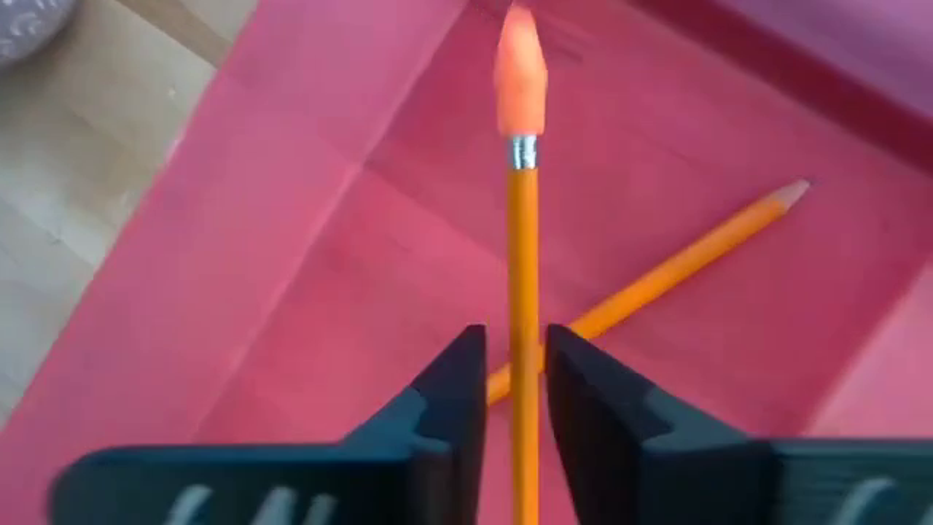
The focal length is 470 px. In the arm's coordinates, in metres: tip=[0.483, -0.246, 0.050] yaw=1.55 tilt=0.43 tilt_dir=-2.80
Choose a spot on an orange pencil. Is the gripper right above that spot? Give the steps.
Orange pencil: at (521, 232)
Spot straight below the gripper: (531, 326)
Error right in the picture: about 0.001 m
Error up in the picture: about 0.024 m
Picture right, in the arm's axes = (cos(yaw), sin(yaw)) = (cos(1.55), sin(1.55)) = (0.021, 1.000)
Picture up, in the arm's axes = (-sin(yaw), cos(yaw)) = (-1.000, 0.021)
Move = error right * picture right + error up * picture up = 0.001 * (0.021, 1.000) + 0.024 * (-1.000, 0.021) = (-0.024, 0.002) m
Goal = tip + move = (0.483, -0.246) + (-0.024, 0.002) = (0.459, -0.244) m
Distance to move = sqrt((-0.024)^2 + 0.002^2) = 0.024 m
Lined up (within 0.02 m)? 0.024 >= 0.02, so no
